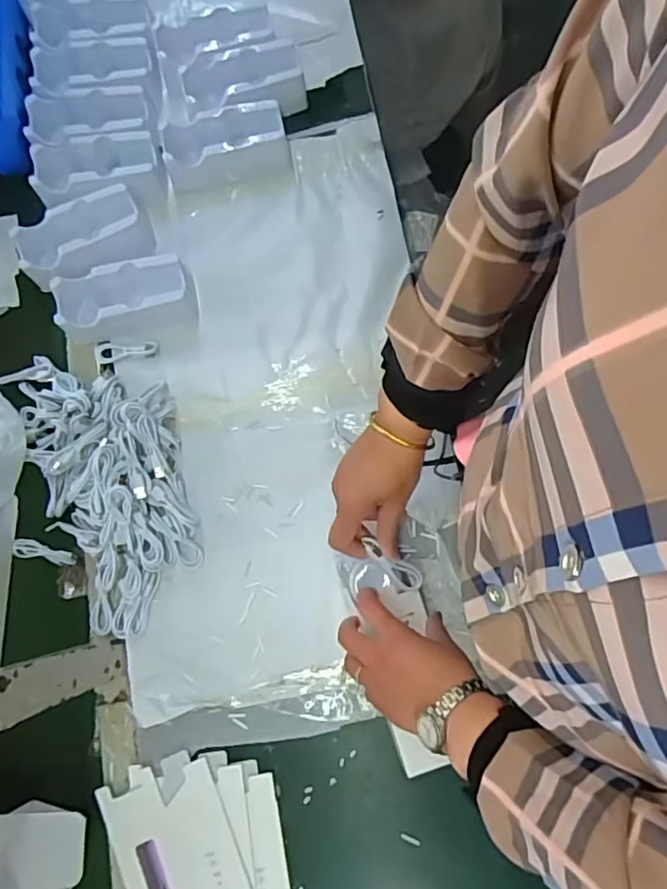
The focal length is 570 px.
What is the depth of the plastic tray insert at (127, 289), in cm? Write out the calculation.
Endpoints: (56, 307), (186, 283)
True span: about 16.0 cm
Span in the image = sqrt((186 - 56)^2 + (307 - 283)^2) = 132 px
Depth = focal length * true span / span in the image = 570 * 16.0 / 132 = 69.1 cm
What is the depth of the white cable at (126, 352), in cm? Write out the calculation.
Endpoints: (94, 355), (158, 347)
True span: about 8.0 cm
Span in the image = sqrt((158 - 94)^2 + (355 - 347)^2) = 64 px
Depth = focal length * true span / span in the image = 570 * 8.0 / 64 = 71.2 cm
